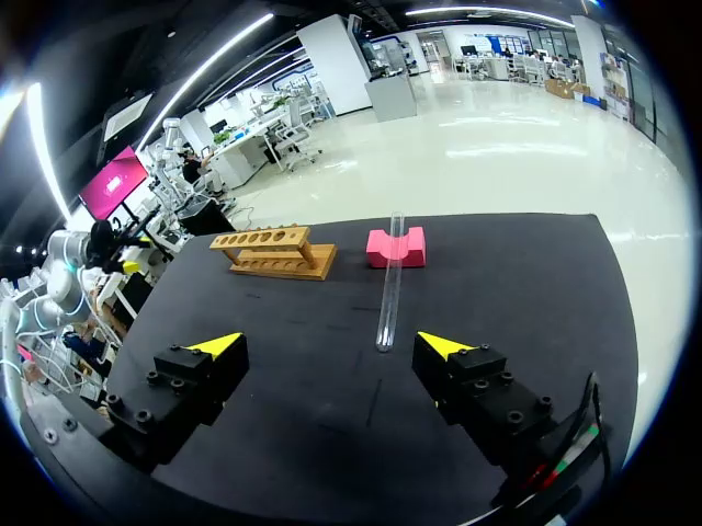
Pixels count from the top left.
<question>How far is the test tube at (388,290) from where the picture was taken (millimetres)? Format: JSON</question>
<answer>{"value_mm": 301}</answer>
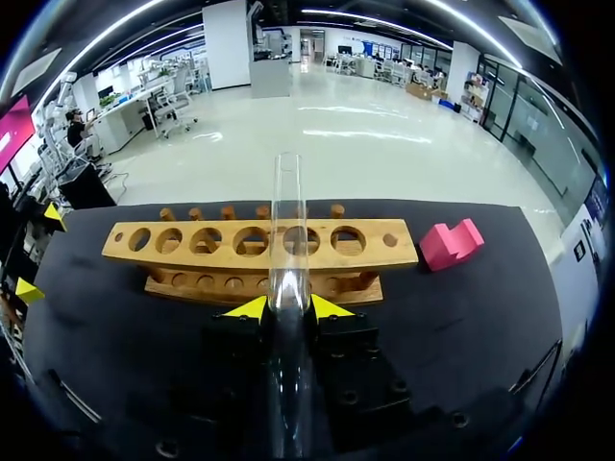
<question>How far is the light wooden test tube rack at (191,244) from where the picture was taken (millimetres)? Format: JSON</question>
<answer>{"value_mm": 119}</answer>
